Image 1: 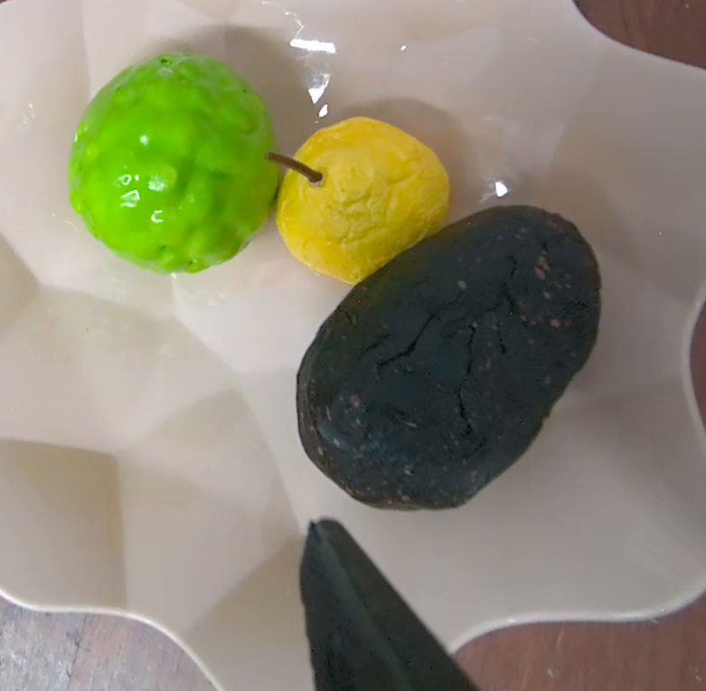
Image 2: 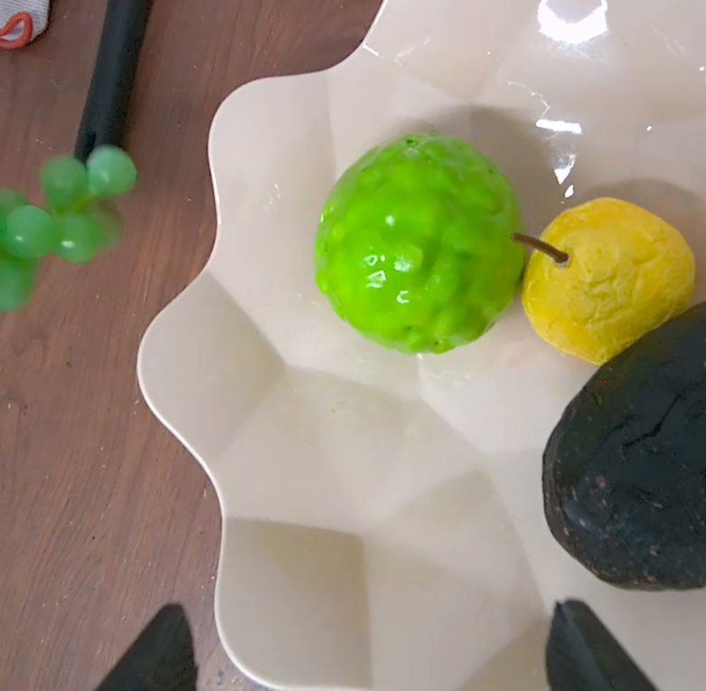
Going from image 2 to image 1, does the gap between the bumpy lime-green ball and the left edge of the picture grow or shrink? shrink
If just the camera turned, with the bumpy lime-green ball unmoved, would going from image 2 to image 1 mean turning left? no
